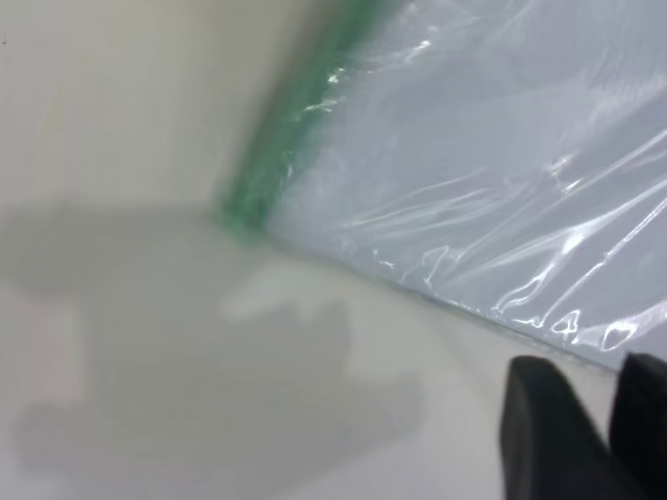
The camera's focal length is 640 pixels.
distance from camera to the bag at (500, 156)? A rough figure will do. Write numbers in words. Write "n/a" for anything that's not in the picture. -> Two hundred seventy-two millimetres
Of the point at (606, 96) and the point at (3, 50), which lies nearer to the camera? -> The point at (3, 50)
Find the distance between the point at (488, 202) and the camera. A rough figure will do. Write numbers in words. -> Two hundred seventy-two millimetres
